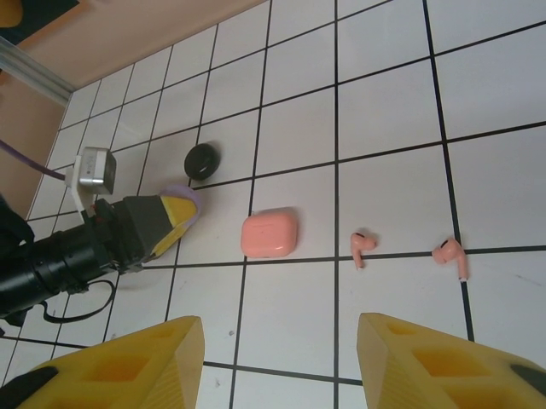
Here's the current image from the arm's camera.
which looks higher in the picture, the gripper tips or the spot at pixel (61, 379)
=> the gripper tips
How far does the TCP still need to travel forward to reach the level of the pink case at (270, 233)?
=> ~21.5 cm
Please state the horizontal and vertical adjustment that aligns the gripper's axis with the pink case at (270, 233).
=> left by 0.6 cm / down by 9.6 cm
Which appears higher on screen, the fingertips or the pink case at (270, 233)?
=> the pink case at (270, 233)
